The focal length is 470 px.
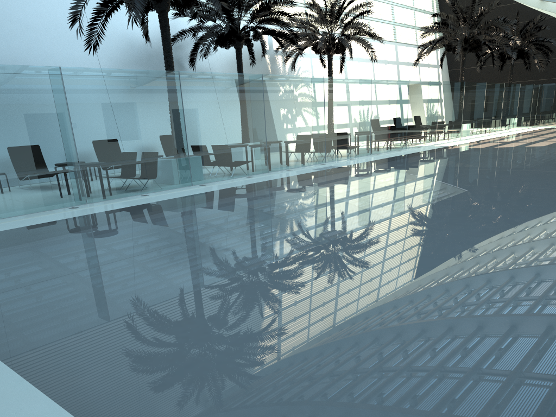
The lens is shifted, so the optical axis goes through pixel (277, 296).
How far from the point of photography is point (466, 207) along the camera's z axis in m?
7.70

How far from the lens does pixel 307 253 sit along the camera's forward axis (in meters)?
5.62

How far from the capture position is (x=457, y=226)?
6.49 metres

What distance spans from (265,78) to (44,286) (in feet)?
33.9

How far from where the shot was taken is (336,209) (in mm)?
8153

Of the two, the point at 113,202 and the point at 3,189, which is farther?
the point at 113,202

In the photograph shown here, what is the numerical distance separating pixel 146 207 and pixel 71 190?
166cm

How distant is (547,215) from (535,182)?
3.40m

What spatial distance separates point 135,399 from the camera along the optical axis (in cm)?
281

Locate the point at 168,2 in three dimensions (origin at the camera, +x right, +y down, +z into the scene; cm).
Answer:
(-269, -720, 1160)

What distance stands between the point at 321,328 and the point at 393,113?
56.3 feet

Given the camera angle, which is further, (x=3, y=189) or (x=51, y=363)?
(x=3, y=189)

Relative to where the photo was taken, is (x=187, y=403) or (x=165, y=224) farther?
(x=165, y=224)

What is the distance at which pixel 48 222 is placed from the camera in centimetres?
849

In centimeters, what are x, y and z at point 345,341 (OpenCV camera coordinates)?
(48, 32, 337)

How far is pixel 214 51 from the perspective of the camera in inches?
785

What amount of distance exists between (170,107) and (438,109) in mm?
14608

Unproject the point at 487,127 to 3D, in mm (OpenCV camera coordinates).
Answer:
(11554, -9289, 26063)

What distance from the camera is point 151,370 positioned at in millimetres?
3139

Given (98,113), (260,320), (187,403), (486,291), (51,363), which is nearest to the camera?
(187,403)

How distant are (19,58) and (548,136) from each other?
2288 cm

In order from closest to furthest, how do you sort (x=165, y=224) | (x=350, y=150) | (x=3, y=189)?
(x=165, y=224)
(x=3, y=189)
(x=350, y=150)

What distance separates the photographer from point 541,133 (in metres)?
25.6
